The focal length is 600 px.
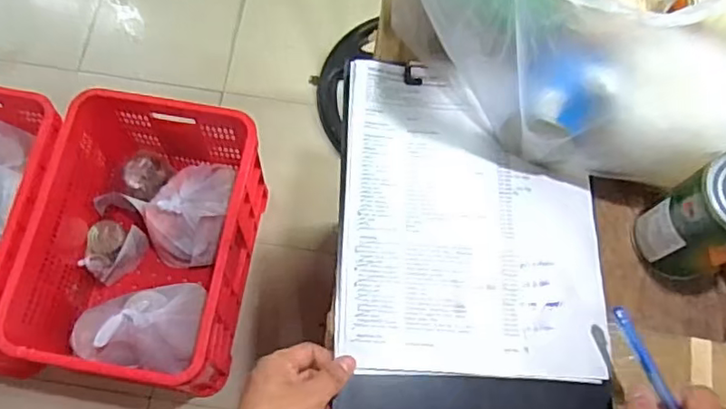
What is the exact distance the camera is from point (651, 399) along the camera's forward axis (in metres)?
0.436

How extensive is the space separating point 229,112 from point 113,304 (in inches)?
18.07

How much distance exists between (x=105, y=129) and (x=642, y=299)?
1175 mm

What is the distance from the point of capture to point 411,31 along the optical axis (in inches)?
22.82

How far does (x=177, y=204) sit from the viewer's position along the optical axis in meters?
1.254

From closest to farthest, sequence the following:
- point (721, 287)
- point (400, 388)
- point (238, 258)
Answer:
1. point (400, 388)
2. point (721, 287)
3. point (238, 258)

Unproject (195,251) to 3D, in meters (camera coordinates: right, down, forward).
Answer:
(-0.367, 0.104, 1.282)

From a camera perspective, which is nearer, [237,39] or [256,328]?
[256,328]

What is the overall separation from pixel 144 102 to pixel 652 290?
40.12 inches

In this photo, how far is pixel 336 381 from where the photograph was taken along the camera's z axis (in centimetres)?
44.4

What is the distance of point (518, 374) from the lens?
486 mm

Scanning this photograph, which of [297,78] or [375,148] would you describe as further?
[297,78]

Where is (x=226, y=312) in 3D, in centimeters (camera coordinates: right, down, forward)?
(-26.7, 21.1, 113.9)

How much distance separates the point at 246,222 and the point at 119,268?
333mm

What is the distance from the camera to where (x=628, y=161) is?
0.505 m

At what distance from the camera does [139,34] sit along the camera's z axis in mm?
1659

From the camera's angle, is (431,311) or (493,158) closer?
(431,311)

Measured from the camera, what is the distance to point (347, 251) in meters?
0.503

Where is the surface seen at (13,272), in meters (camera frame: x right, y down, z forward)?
(-0.624, 0.121, 1.024)

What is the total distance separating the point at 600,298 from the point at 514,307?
0.077m

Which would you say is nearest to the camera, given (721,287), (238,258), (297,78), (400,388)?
(400,388)

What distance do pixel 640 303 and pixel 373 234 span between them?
23.8cm

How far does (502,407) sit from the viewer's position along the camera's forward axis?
48.0 cm
